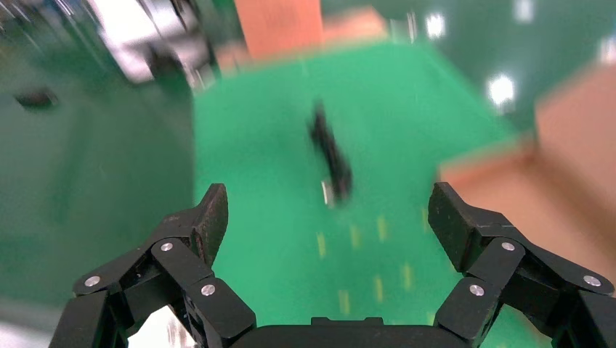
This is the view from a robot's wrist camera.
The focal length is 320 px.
is the surface at [462, 296] further away than 40 mm from cam
Answer: yep
How far away from the viewer does the surface at [410, 103] sit?
Answer: 586 mm
Range to the surface at [97, 310]?
Answer: 76 mm
Which is further off, the surface at [492, 227] or the surface at [229, 262]?
Answer: the surface at [229, 262]
Work out how far the surface at [379, 146] is from the camera's viewpoint.
Answer: 525 mm
Please tell me the depth of the surface at [82, 304] as seen from the camera.
Answer: 78 mm
I want to know how far the surface at [492, 227] is from the surface at [82, 304].
Answer: 126 mm
